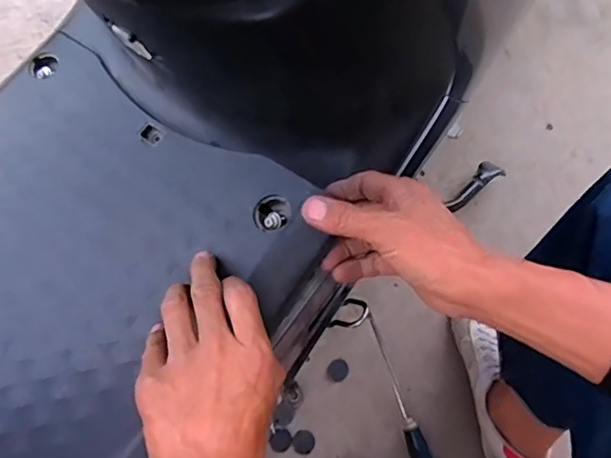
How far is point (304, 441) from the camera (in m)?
0.764
